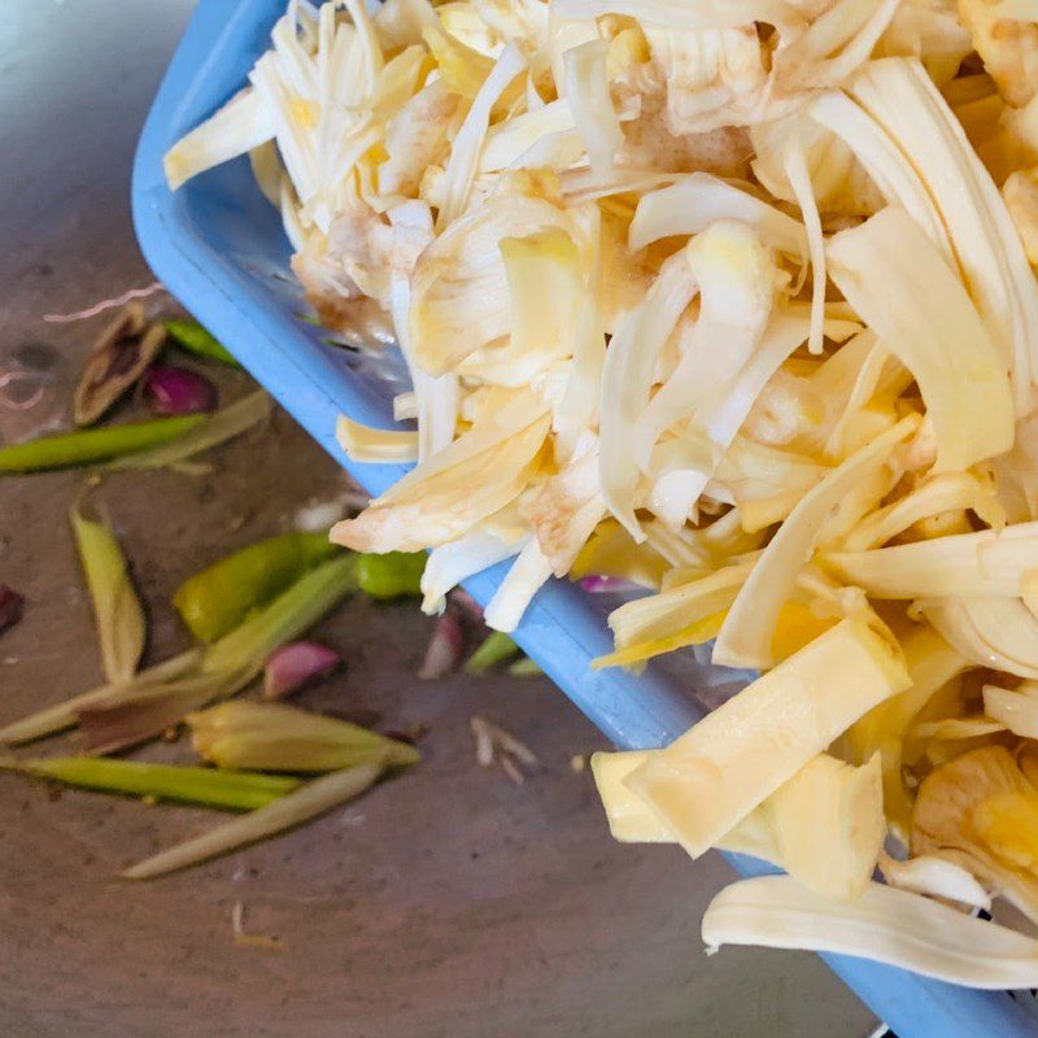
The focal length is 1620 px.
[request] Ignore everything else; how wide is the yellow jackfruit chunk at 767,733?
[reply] around 1.7 cm
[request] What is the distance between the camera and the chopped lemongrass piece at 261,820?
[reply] around 40.6 cm
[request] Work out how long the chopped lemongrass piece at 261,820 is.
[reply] around 7.0 cm
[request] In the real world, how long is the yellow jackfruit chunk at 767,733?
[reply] around 5.1 cm
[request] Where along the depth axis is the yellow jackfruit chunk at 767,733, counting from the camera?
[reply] around 28.2 cm
